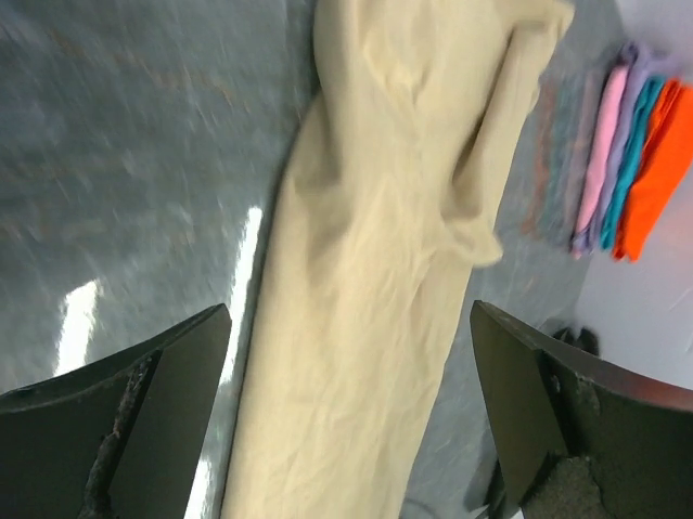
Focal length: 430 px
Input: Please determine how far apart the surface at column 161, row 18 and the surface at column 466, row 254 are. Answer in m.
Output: about 0.229 m
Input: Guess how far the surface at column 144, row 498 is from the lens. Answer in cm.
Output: about 9.0 cm
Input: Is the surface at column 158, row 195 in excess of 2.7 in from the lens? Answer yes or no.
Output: yes
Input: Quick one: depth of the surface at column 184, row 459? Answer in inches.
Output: about 4.4 in
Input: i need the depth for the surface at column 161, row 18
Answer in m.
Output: about 0.153 m
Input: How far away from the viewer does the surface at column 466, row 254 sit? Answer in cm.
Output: about 30.2 cm
